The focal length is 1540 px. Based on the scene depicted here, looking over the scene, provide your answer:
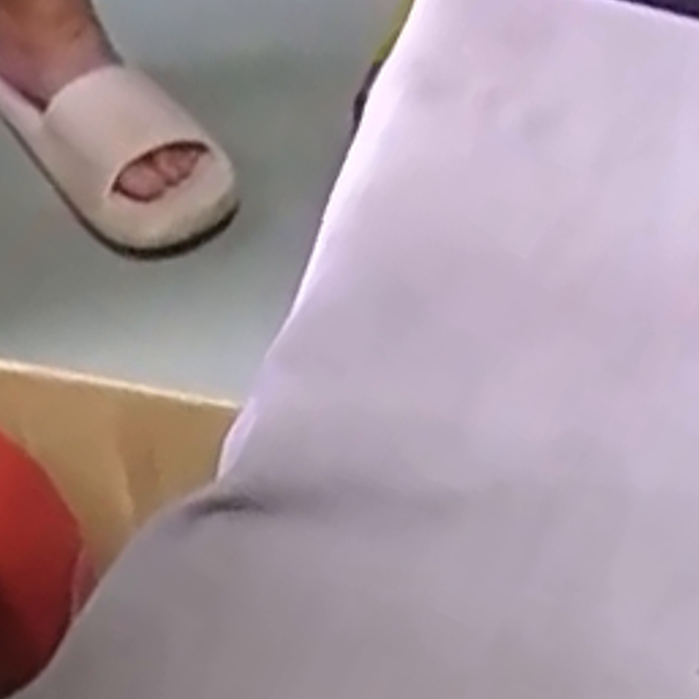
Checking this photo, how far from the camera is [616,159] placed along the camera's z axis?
377mm

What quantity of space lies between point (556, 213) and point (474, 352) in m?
0.05

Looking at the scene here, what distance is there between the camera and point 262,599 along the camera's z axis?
29.4cm

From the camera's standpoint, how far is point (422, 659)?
28.0cm

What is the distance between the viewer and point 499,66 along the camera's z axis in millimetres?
408

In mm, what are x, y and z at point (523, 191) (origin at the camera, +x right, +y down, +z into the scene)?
(41, -37, 370)

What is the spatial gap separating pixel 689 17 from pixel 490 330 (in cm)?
13.2

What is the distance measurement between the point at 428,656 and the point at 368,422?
54 mm

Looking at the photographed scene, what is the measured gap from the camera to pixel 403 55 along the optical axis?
0.41 meters

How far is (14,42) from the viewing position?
1156mm

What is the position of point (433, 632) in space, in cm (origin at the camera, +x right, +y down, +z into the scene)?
(1.5, 5.2, 28.2)

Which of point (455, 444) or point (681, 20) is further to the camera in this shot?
point (681, 20)

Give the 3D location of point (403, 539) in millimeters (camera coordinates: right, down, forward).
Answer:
(10, 36, 294)

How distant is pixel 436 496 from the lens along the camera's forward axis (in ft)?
0.98

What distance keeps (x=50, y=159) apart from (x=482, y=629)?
3.049ft

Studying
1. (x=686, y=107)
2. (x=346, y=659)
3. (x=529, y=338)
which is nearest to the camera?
(x=346, y=659)

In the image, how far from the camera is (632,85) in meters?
0.40

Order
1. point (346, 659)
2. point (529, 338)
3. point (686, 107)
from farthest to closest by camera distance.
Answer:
1. point (686, 107)
2. point (529, 338)
3. point (346, 659)

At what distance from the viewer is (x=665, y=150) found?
14.92 inches

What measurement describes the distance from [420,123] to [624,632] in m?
0.16

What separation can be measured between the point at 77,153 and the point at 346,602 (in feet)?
2.94

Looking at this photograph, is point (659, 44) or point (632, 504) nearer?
point (632, 504)

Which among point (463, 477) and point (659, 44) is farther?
point (659, 44)
